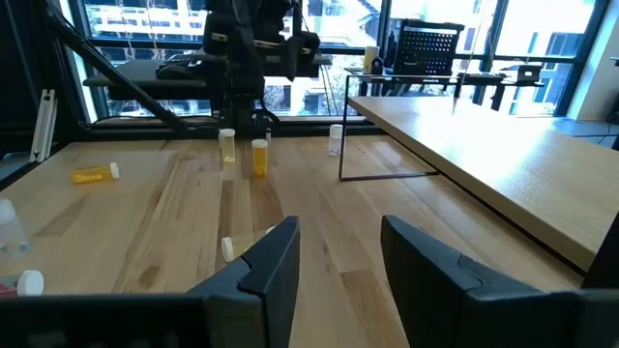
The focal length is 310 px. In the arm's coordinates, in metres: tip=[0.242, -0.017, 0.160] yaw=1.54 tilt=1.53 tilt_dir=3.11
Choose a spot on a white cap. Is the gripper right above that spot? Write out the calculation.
White cap: at (31, 281)
Spot straight below the gripper: below the image
Error right in the image ~ -0.262 m
Error up in the image ~ 0.128 m
Image right, in the arm's axes = (cos(yaw), sin(yaw)) = (cos(1.54), sin(1.54)) = (0.031, 1.000)
Image up, in the arm's axes = (-sin(yaw), cos(yaw)) = (-1.000, 0.031)
Move = error right * image right + error up * image up = -0.262 * (0.031, 1.000) + 0.128 * (-1.000, 0.031) = (-0.136, -0.258) m
New position = tip + move = (0.242, -0.017) + (-0.136, -0.258) = (0.106, -0.275) m
Distance to move = sqrt((-0.136)**2 + (-0.258)**2) = 0.292 m
Lined up (within 0.02 m)? 0.292 >= 0.02, so no
